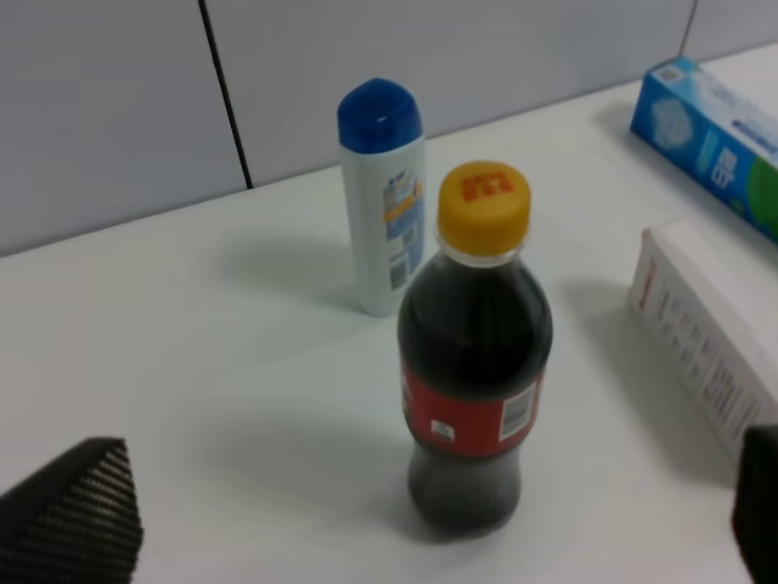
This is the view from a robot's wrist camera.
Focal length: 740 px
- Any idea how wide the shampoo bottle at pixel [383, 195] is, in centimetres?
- It measures about 4.4 centimetres.
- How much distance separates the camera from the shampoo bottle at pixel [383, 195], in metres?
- Around 0.393 metres.
